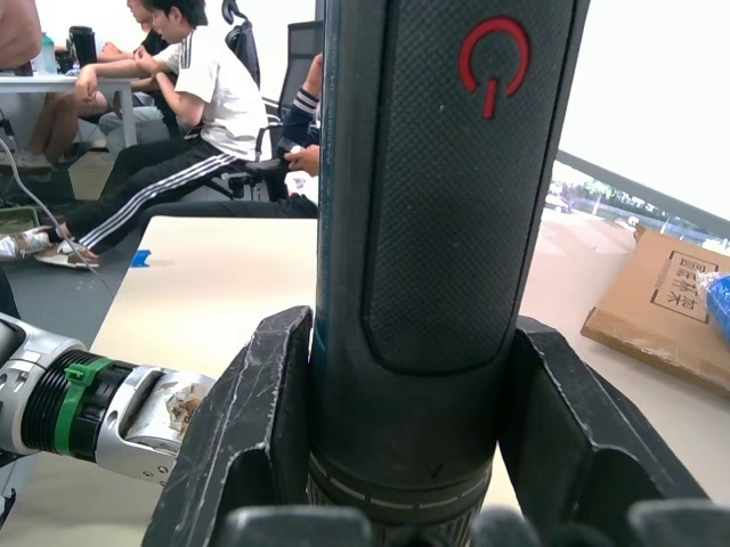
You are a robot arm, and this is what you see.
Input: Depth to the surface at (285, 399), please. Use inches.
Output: The camera is 2.5 inches from the surface at (285, 399).
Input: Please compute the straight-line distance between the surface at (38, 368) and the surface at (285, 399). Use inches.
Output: Around 9.1 inches.
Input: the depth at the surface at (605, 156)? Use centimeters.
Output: It's about 98.3 centimeters away.
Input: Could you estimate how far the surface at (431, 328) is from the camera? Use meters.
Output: I'd estimate 0.066 meters.
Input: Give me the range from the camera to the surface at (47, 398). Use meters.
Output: The camera is 0.222 meters from the surface at (47, 398).
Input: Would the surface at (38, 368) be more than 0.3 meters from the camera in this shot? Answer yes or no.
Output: No.
